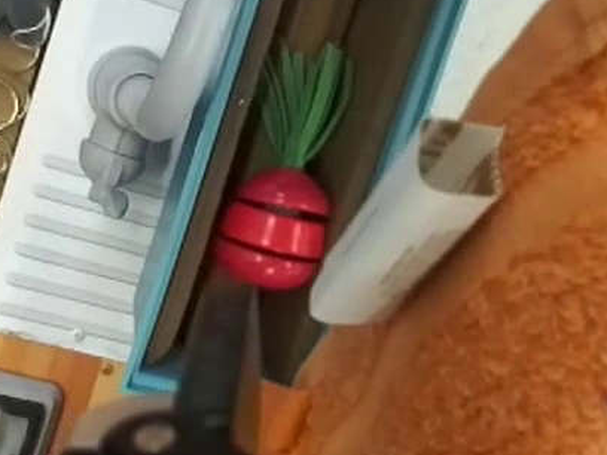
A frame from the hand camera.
Please report the distance between the lens and the spot at pixel (448,339). Measure in millimeters.
=> 180 mm
nearer the camera? the spot at pixel (319,256) or the spot at pixel (508,73)
=> the spot at pixel (508,73)
How far is the spot at pixel (271,189) from me, looking through this camera (millimeters)?
=> 521 mm
Quick one: depth of the spot at pixel (256,134) (millimeters)?
=> 524 mm
